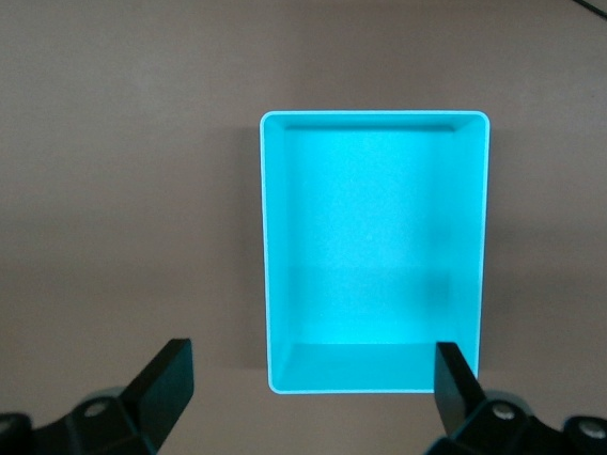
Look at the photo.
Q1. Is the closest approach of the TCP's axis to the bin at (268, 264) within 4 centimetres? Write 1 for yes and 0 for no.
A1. 0

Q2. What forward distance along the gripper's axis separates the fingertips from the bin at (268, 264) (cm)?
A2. About 29.3 centimetres.

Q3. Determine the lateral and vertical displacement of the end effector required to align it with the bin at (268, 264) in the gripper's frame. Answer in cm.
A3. 7.1 centimetres to the left; 4.6 centimetres down.

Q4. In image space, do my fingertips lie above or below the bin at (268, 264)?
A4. Below.

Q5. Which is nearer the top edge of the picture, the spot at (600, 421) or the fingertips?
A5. The fingertips.

